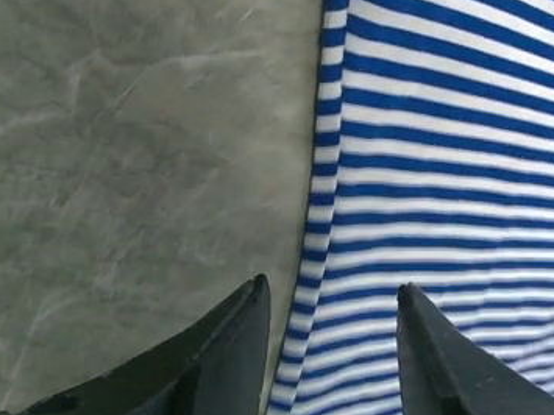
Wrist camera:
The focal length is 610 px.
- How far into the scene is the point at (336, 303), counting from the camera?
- 21.4 cm
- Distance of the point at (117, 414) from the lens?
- 7.2 cm
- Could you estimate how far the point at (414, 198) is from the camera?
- 21.3 cm
